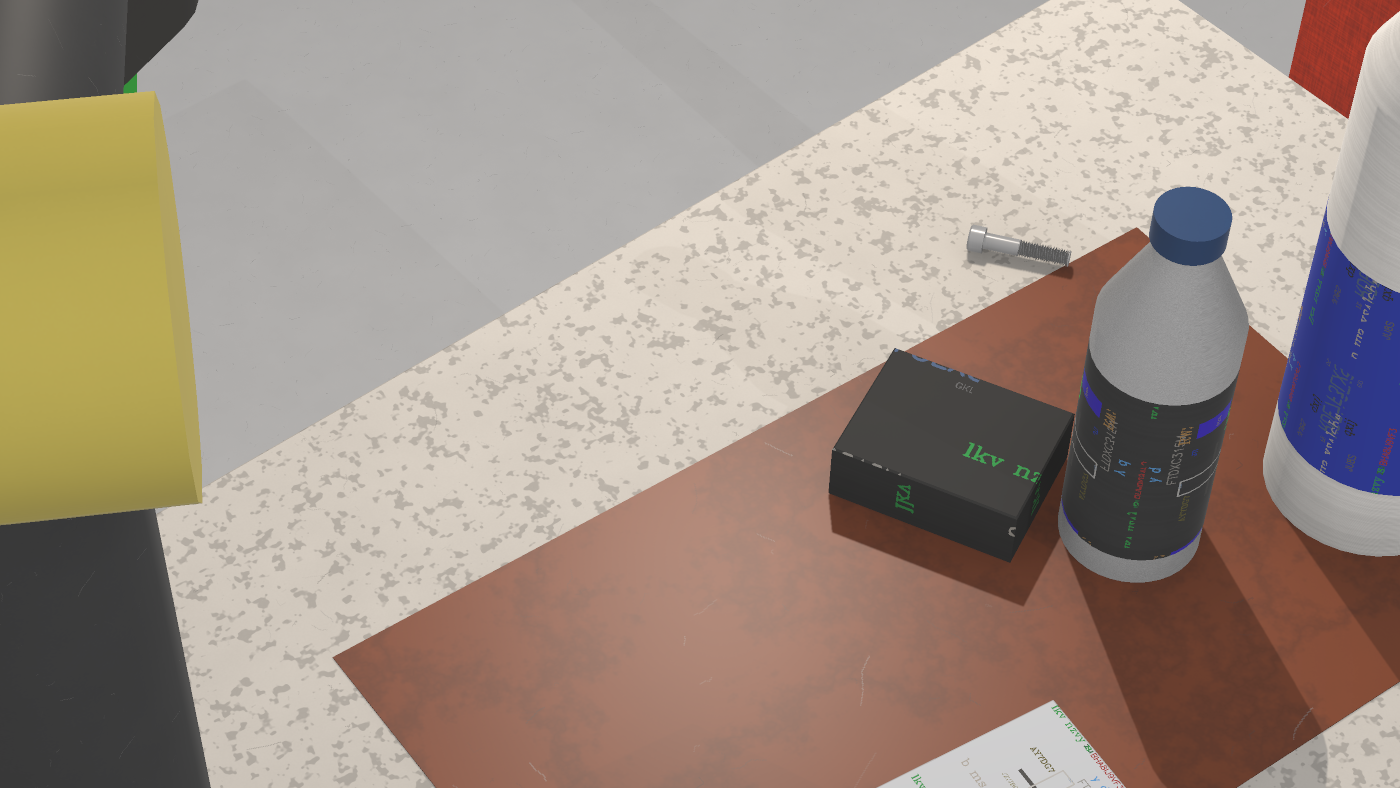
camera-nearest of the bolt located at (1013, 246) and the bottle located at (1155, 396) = bottle
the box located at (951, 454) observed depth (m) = 1.25
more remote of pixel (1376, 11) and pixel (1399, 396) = pixel (1376, 11)
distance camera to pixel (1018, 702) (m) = 1.21
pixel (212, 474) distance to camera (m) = 2.11
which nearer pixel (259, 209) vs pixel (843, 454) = pixel (843, 454)
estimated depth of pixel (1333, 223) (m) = 1.17
